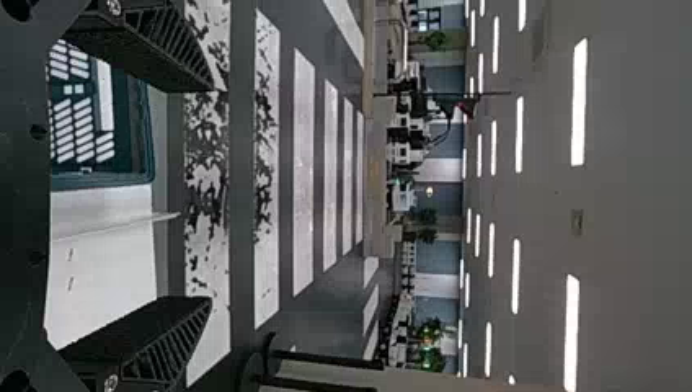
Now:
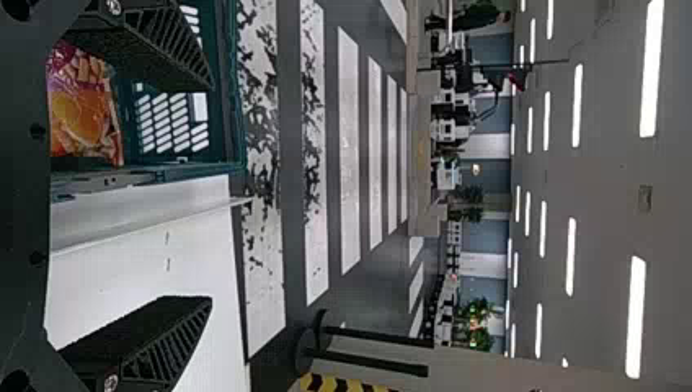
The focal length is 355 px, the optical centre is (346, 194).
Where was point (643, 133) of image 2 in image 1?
[574, 161]
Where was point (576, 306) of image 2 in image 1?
[521, 324]
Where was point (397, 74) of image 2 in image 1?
[353, 97]
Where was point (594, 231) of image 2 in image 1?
[536, 251]
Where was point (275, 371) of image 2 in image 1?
out of view
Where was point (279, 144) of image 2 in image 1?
[229, 161]
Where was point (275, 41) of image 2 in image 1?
[227, 58]
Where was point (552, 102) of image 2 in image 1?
[498, 130]
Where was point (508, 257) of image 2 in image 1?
[460, 277]
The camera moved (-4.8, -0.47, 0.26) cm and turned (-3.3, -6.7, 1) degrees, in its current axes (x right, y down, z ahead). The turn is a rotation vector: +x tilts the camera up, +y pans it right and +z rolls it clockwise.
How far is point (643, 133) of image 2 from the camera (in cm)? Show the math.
Same point in image 1: (574, 161)
Lens distortion: small
Corrected for the turn = (574, 161) rotated by (3.3, 6.7, -1) degrees = (639, 132)
Disparity in x = 639 − 643 = -4 px, too small to triangulate
Depth ≈ 331.8 cm
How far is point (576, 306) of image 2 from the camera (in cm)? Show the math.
Same point in image 1: (521, 324)
Lens distortion: small
Corrected for the turn = (521, 324) rotated by (3.3, 6.7, -1) degrees = (574, 306)
Disparity in x = 574 − 576 = -2 px, too small to triangulate
Depth ≈ 527.7 cm
